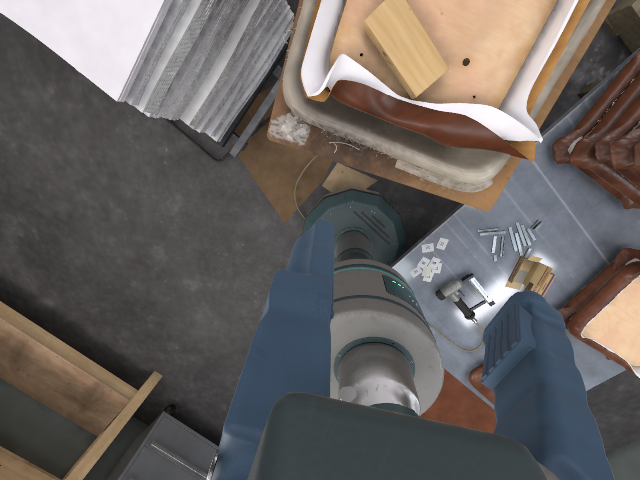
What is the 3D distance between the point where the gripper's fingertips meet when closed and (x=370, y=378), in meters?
0.43

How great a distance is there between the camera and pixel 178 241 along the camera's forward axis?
164.1 cm

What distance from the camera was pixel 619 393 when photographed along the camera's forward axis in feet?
5.73

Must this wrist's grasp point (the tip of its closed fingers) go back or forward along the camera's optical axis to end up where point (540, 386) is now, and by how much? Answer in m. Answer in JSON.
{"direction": "back", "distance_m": 0.064}

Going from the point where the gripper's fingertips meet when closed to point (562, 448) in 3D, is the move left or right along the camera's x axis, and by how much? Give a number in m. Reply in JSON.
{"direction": "right", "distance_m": 0.055}

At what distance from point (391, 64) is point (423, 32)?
2.64 inches

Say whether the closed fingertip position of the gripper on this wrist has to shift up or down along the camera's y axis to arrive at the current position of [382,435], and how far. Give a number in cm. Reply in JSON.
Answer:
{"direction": "down", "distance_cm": 1.6}

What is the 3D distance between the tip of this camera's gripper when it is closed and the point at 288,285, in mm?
66

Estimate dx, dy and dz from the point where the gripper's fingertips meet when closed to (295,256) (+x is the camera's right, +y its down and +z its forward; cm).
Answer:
(-1.5, 0.3, -2.8)

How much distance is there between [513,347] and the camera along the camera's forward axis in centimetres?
10.5

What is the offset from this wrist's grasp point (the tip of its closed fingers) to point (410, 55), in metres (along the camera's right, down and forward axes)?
(0.158, -0.335, 0.338)

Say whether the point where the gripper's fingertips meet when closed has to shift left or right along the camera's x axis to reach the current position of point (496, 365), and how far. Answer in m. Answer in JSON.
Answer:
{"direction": "right", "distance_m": 0.067}

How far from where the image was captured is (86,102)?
141.2 cm

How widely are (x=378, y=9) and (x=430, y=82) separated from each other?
0.498 feet

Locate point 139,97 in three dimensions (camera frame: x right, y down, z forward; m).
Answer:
(-0.514, -0.406, 0.776)

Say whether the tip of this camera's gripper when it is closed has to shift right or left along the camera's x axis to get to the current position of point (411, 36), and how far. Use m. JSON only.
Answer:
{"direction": "right", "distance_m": 0.157}

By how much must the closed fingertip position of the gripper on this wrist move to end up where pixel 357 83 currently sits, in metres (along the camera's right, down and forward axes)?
(0.066, -0.299, 0.363)

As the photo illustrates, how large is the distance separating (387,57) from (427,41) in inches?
2.75

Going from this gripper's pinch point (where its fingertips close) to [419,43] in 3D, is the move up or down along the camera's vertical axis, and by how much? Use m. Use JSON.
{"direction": "up", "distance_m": 0.351}

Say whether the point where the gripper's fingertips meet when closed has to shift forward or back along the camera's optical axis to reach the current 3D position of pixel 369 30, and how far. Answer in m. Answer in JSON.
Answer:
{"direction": "forward", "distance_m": 0.337}
